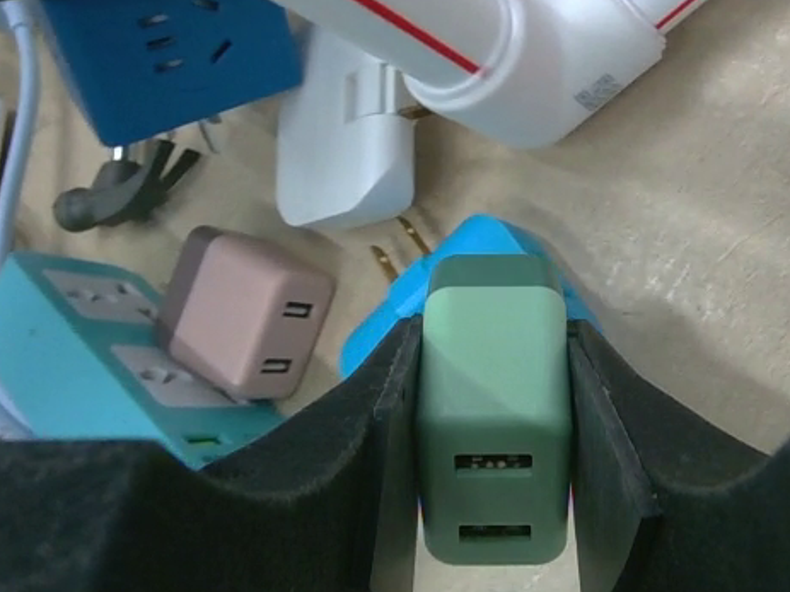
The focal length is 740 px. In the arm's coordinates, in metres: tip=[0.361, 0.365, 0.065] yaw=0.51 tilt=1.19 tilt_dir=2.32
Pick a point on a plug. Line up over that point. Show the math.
Plug: pixel (493, 423)
Where the gripper would land: (589, 355)
Gap right in the image: about 0.017 m (as if seen from straight overhead; perspective puts the point's pixel left of the landing spot)
Gap up in the image: about -0.019 m
Image right, in the arm's axes = (cos(yaw), sin(yaw)) = (cos(0.51), sin(0.51)) = (0.873, 0.488)
Image up, in the arm's axes = (-sin(yaw), cos(yaw)) = (-0.488, 0.873)
Move = gap right * image right + gap up * image up = 0.017 * (0.873, 0.488) + (-0.019) * (-0.488, 0.873) = (0.024, -0.008) m
Target = tip + move = (0.361, 0.365) + (0.024, -0.008) = (0.385, 0.357) m
Distance to move = sqrt(0.024^2 + (-0.008)^2) = 0.025 m
Already lined up (within 0.02 m)? 0.025 >= 0.02, so no
